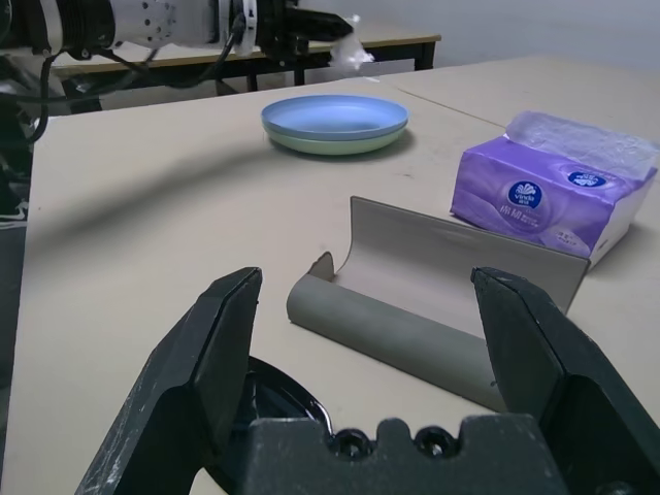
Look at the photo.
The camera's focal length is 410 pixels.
Camera-to-spot at pixel (436, 410) range, in cm?
Answer: ~20.7 centimetres
Please report the distance between the lens and the spot at pixel (600, 222). [cm]
Answer: ~27.6 centimetres
camera to the spot at pixel (513, 359) distance pls
[cm]
Answer: ~9.8 centimetres
